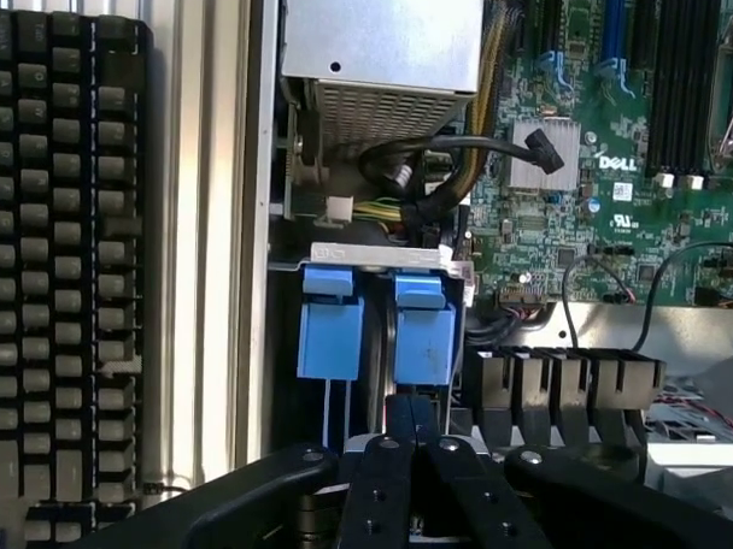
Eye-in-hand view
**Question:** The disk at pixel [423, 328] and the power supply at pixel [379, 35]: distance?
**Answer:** about 96 millimetres

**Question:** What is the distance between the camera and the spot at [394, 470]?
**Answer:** about 96 millimetres

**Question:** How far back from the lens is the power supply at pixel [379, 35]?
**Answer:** about 146 millimetres

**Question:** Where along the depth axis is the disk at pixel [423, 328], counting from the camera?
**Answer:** about 166 millimetres

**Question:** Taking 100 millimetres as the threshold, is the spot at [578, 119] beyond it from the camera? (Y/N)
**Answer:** Y

